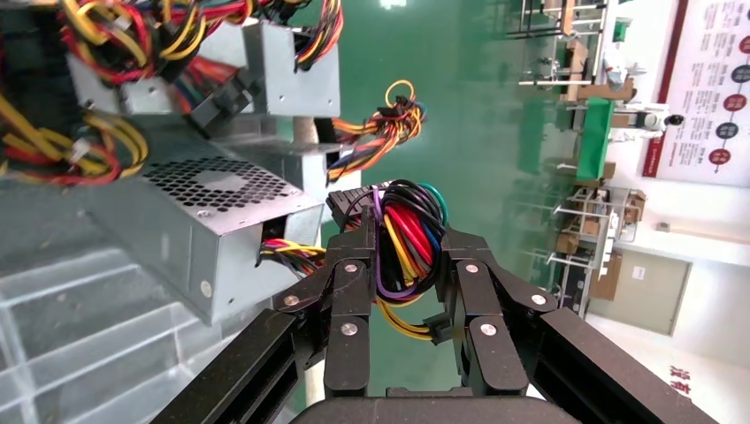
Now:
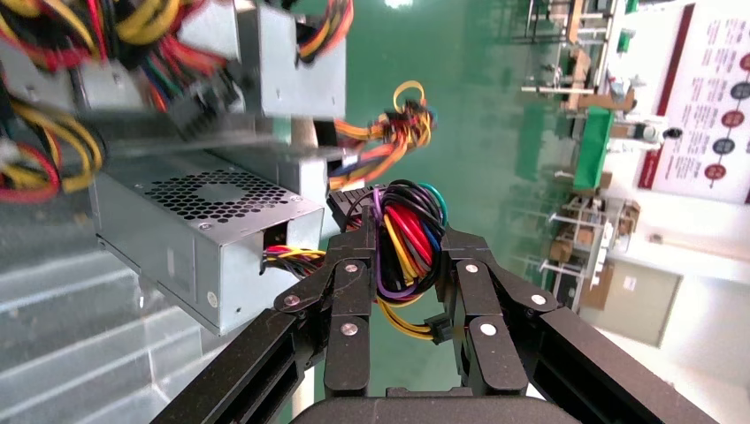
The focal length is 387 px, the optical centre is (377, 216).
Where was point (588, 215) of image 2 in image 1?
[593, 206]
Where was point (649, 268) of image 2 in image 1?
[657, 257]
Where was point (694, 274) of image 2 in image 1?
[703, 260]
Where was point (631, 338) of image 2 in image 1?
[642, 328]
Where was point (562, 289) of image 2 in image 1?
[571, 281]
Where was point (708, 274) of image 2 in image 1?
[718, 260]
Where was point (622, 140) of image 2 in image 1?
[623, 130]
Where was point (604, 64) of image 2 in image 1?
[600, 54]
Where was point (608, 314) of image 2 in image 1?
[618, 304]
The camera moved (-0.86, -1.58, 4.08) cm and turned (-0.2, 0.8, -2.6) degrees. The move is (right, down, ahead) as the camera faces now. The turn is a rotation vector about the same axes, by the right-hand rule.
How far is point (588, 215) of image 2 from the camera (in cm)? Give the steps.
In image 1: (593, 206)
Lens distortion: small
Without the rotation = (593, 206) rotated by (0.2, -0.8, 2.6) degrees = (586, 214)
Shift in x = 586 − 588 = -2 px, too small to triangulate
Depth ≈ 793.8 cm
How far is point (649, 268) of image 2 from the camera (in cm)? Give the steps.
In image 1: (657, 257)
Lens distortion: small
Without the rotation = (657, 257) rotated by (0.2, -0.8, 2.6) degrees = (647, 268)
Shift in x = 647 − 649 = -2 px, too small to triangulate
Depth ≈ 771.6 cm
